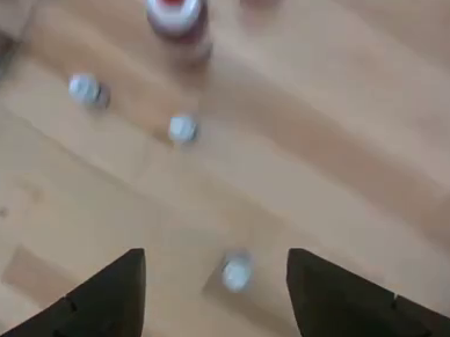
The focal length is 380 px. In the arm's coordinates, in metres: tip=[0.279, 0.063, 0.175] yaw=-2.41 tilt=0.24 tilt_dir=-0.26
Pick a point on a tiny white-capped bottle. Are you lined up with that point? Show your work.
Tiny white-capped bottle: pixel (237, 271)
Going straight down, the gripper lands at: (227, 182)
Gap right in the image ≈ 0.008 m
Gap up in the image ≈ -0.063 m
Image right, in the arm's axes = (cos(yaw), sin(yaw)) = (cos(-2.41), sin(-2.41)) = (-0.744, -0.668)
Image up, in the arm's axes = (-sin(yaw), cos(yaw)) = (0.668, -0.744)
Move = gap right × image right + gap up × image up = 0.008 × (-0.744, -0.668) + (-0.063) × (0.668, -0.744) = (-0.048, 0.042) m
New position = tip + move = (0.279, 0.063) + (-0.048, 0.042) = (0.231, 0.105) m
Length of the move = √((-0.048)² + 0.042²) = 0.064 m
Lined up (within 0.02 m)? 0.064 ≥ 0.02, so no
